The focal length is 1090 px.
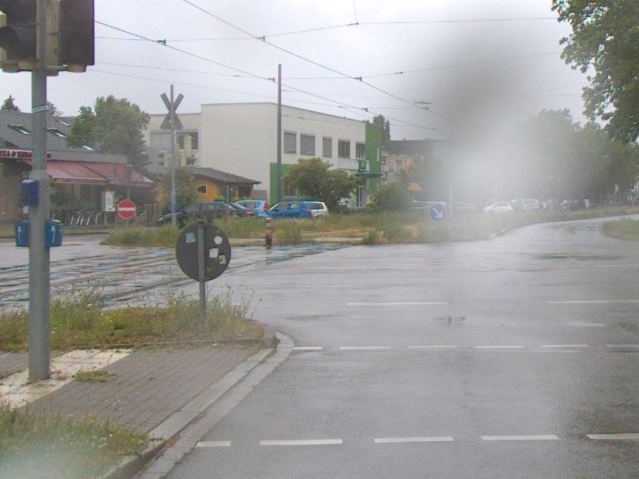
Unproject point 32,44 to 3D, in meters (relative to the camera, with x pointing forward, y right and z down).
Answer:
(8.75, -2.24, -1.46)

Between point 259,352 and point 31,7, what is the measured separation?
3703mm

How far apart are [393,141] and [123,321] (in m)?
25.0

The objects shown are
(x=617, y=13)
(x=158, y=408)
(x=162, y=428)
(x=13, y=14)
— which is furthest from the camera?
(x=617, y=13)

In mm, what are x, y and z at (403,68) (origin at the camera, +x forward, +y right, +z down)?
(35596, 2759, -5378)

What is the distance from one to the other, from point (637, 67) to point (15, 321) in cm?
4085

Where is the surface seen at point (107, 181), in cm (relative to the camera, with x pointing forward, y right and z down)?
(6409, -1208, -319)

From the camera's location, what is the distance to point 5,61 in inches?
350

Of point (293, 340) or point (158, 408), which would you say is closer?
point (158, 408)

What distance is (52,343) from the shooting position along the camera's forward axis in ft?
35.4

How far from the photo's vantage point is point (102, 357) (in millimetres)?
10332

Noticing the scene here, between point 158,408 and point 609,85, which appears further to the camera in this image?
point 609,85

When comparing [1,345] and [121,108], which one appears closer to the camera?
[1,345]

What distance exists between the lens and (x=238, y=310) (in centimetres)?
1220

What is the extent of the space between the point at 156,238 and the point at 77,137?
3597cm

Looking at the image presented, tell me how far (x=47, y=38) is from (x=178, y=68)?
1.06 m

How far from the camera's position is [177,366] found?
966 cm

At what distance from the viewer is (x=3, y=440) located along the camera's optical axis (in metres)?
5.32

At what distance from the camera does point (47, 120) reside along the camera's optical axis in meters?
9.02

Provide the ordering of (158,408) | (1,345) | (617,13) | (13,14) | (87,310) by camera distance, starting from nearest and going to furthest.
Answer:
(158,408)
(13,14)
(1,345)
(87,310)
(617,13)

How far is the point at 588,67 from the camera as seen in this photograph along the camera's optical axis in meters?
52.8

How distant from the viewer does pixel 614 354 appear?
411 inches

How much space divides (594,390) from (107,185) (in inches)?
2485
